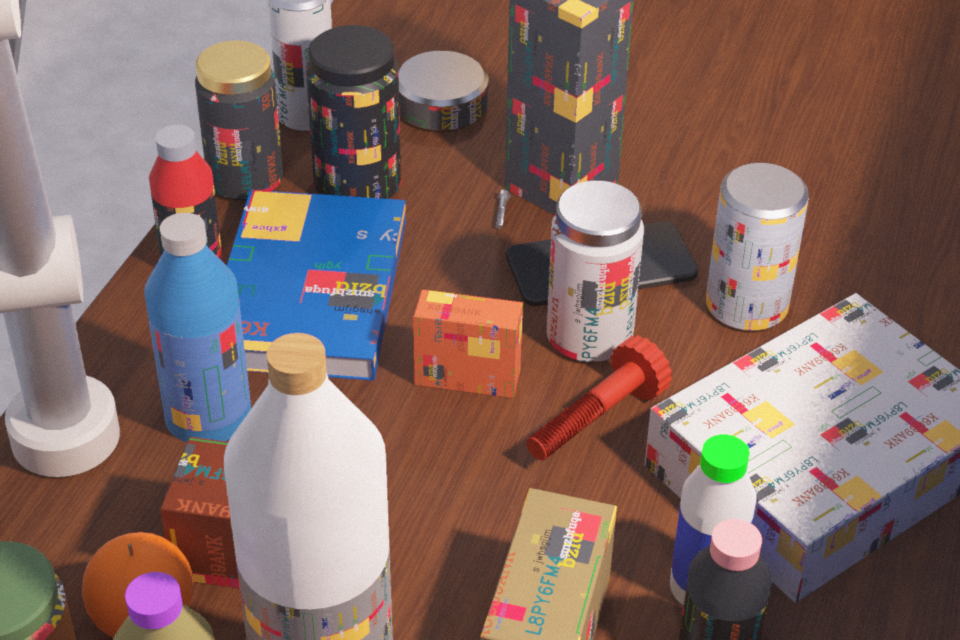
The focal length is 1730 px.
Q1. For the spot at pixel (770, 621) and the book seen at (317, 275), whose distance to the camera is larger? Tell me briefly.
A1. The book seen at (317, 275), by depth.

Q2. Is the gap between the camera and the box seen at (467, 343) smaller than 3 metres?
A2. yes

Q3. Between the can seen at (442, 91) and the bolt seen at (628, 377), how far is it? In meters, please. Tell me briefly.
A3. approx 0.38 metres

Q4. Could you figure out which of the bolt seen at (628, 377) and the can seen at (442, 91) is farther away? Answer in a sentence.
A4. The can is the farther one.

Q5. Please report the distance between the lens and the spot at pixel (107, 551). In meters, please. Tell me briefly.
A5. 1.11 metres or so.

